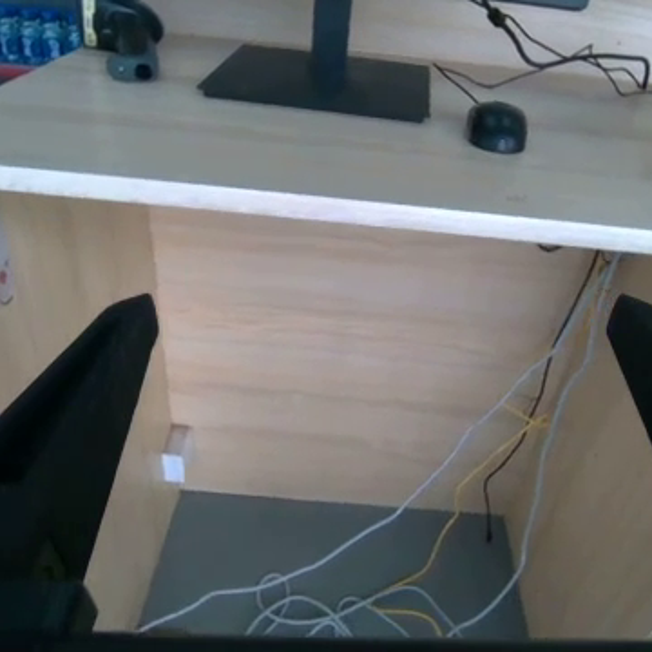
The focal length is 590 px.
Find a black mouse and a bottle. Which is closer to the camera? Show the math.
Black mouse: at (495, 127), depth ~ 47.5 cm
Bottle: at (31, 44), depth ~ 151.1 cm
Comparison: 47.5 < 151.1
Answer: black mouse
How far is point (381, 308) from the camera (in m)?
0.924
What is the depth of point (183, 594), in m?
1.056
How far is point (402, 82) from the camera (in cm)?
60.0
